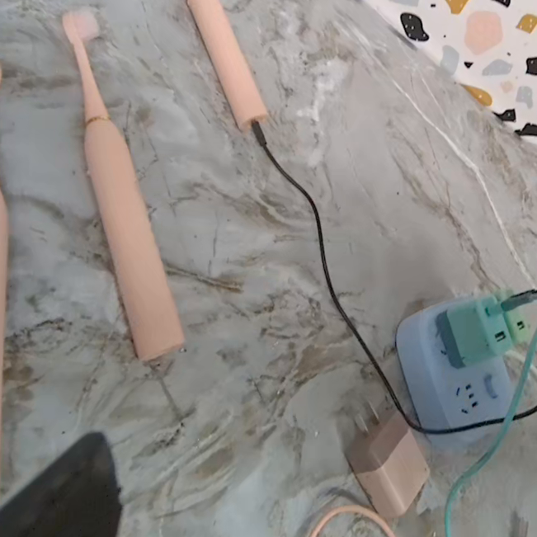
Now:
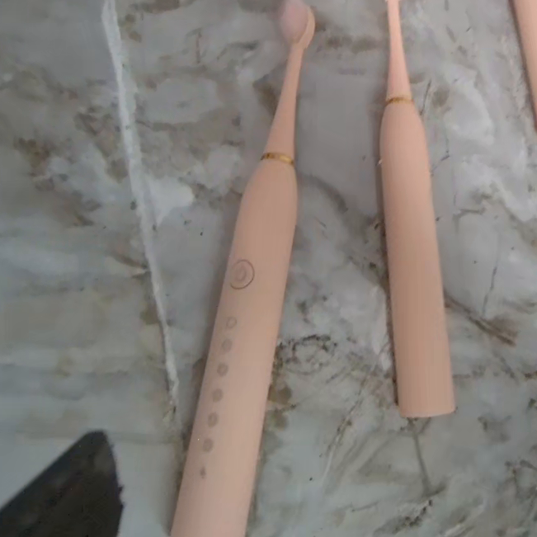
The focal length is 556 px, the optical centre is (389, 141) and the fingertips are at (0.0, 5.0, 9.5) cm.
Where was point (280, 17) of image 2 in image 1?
out of view
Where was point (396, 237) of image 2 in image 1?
[111, 227]
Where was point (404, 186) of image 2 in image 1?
[111, 186]
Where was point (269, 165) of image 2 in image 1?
out of view
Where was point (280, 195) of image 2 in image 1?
out of view
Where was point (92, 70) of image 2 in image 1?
out of view
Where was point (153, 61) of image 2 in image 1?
out of view
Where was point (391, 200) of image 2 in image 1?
[103, 200]
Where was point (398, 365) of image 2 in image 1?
[132, 326]
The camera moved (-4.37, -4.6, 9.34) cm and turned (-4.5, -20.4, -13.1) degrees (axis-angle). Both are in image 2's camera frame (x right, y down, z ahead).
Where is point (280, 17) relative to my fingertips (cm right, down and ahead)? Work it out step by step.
Same point in image 1: out of view, so can't triangulate
Depth ≈ 24.8 cm
Right of the camera ≈ -4.8 cm
Down from the camera ≈ -5.2 cm
Offset = (right, down, depth) - fingertips = (-4.8, -5.2, 24.8) - (0.0, 5.0, 9.5) = (-4.8, -10.2, 15.3) cm
Between the fingers? no
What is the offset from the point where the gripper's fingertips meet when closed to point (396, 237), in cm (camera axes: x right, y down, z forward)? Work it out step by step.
Same point in image 1: (111, 227)
Lens distortion: small
With the camera's turn undone = (111, 227) rotated by (4.5, 20.4, 13.1) degrees = (322, 139)
Disparity in y = 139 - 237 = -98 px
Pixels from centre = 139 - 141 = -2 px
Depth = (focal length * move down - pixels from centre * move ahead) / disparity = (556 * (-4.6) - (-2) * 9.34) / (-98) = (-2557.6 - (-18.68)) / (-98) = -2538.92 / (-98) = 25.9 cm
Right of the camera ≈ 0.3 cm
Down from the camera ≈ 4.2 cm
Offset = (right, down, depth) - fingertips = (0.3, 4.2, 25.9) - (0.0, 5.0, 9.5) = (0.3, -0.8, 16.4) cm
Between the fingers? no
